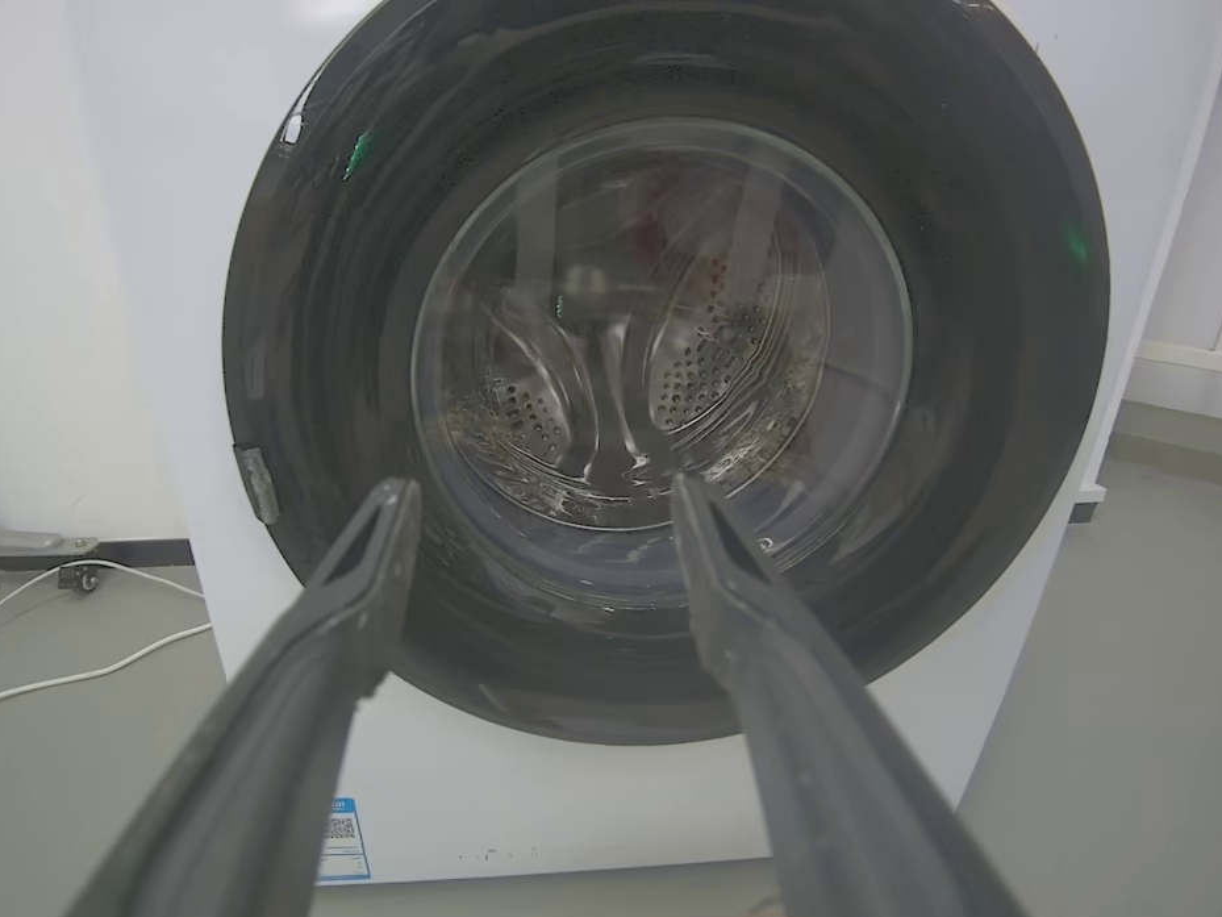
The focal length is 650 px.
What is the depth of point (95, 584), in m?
1.073
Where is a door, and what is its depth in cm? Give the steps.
Position in the image: (983, 330)
Edge pixels: (224, 372), (1099, 372)
Apparent size = 1099 - 224 = 875 px
Physical size ~ 49.3 cm
Distance = focal length * physical size / apparent size = 650 * 49.3 / 875 = 36.6 cm
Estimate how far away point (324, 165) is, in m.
0.314
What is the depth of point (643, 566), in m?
0.480
